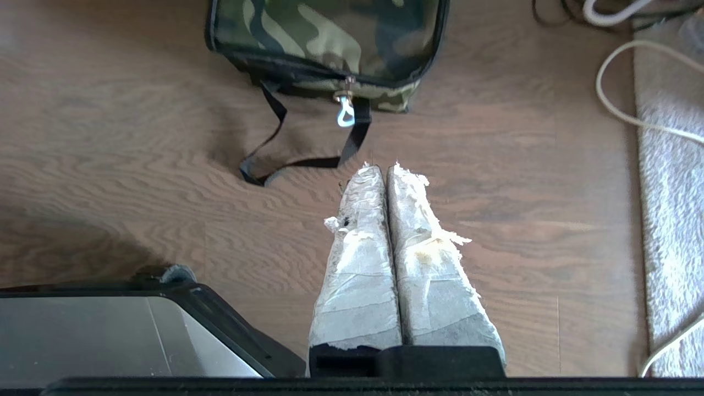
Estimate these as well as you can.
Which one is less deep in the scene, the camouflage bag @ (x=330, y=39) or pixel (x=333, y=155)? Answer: camouflage bag @ (x=330, y=39)
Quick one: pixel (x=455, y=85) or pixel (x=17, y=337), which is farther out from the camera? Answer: pixel (x=455, y=85)
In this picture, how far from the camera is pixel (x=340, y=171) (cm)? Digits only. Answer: 62.6
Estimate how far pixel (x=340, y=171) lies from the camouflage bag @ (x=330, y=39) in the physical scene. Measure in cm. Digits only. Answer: 22.9
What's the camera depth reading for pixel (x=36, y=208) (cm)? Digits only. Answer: 65.4
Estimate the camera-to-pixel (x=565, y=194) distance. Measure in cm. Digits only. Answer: 60.5
